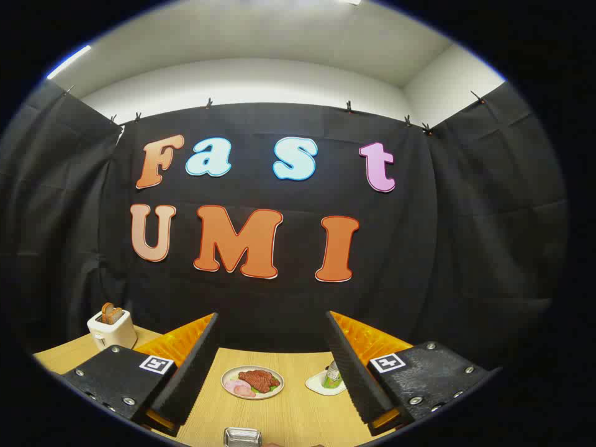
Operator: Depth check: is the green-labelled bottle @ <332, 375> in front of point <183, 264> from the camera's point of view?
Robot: Yep
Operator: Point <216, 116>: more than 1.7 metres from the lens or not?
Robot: Nope
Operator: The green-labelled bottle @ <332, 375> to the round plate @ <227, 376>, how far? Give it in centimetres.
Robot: Close to 34.5 centimetres.
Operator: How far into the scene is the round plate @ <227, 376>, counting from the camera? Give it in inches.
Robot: 17.9 inches, roughly.
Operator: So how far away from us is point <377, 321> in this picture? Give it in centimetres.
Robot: Around 80.3 centimetres.
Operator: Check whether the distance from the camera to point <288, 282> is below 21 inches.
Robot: Nope
